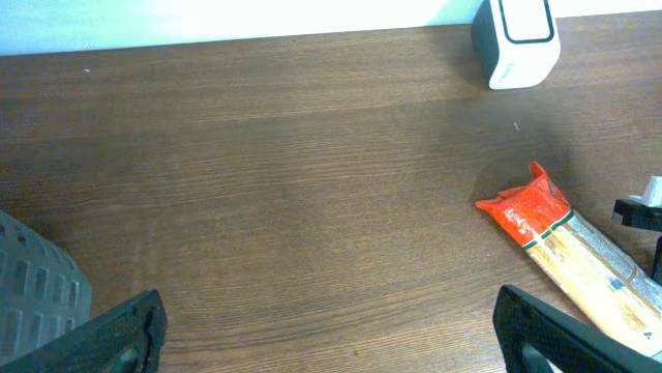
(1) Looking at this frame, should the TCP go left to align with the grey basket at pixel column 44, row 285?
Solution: yes
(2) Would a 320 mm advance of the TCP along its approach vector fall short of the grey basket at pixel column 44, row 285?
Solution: no
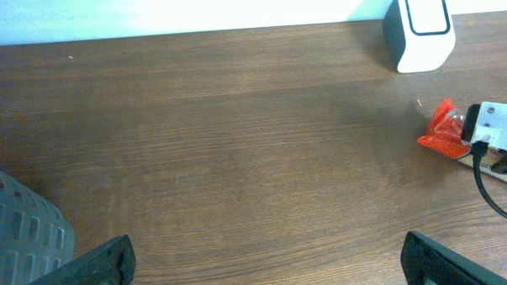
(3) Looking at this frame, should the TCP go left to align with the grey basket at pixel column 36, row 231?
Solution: yes
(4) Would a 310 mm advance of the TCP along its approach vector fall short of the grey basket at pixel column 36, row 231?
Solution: no
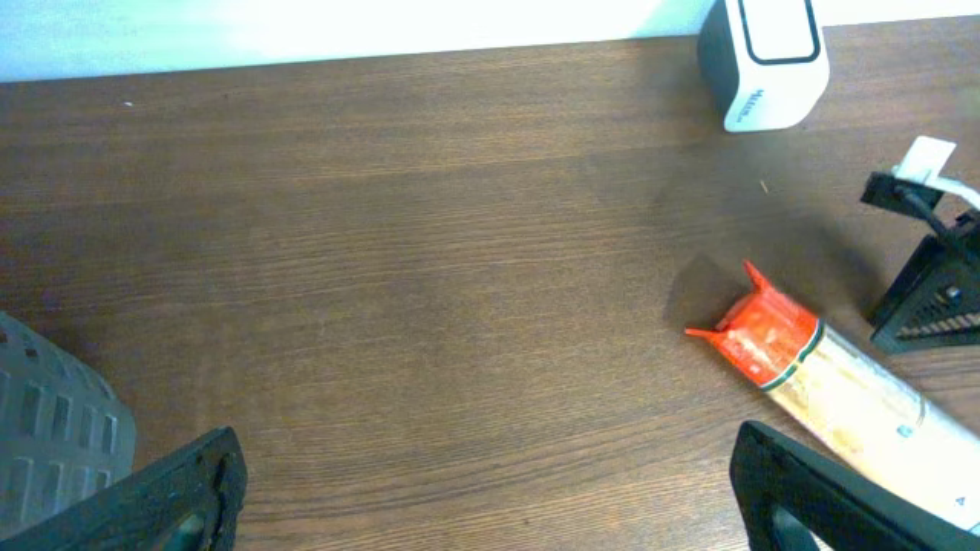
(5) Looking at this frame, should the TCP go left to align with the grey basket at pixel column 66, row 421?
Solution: yes
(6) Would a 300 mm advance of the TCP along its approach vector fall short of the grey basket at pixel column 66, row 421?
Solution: no
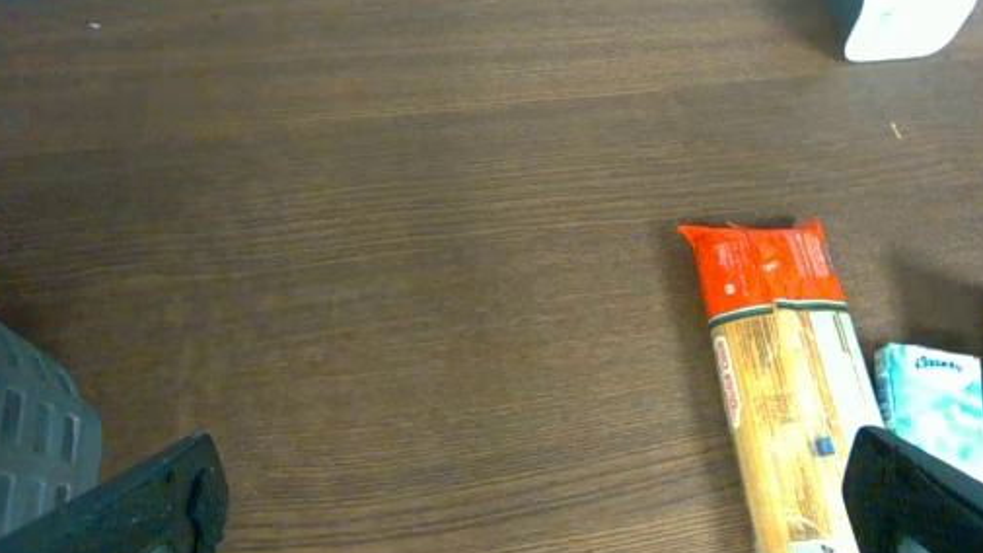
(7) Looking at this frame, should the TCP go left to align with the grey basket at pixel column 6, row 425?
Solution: yes
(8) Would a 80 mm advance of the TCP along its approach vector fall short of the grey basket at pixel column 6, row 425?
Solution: yes
